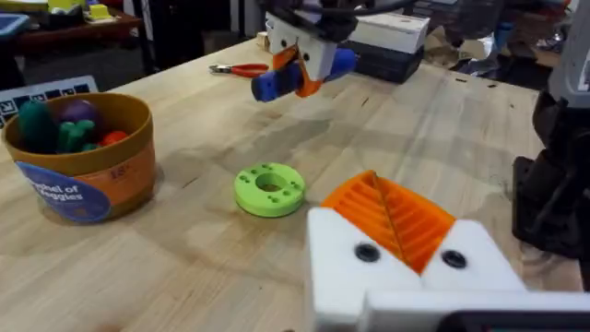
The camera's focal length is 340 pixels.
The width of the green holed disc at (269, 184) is 3.3 in.
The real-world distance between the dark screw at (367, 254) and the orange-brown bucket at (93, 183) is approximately 12.4 in.
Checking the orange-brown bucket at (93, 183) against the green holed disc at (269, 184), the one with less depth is the orange-brown bucket.
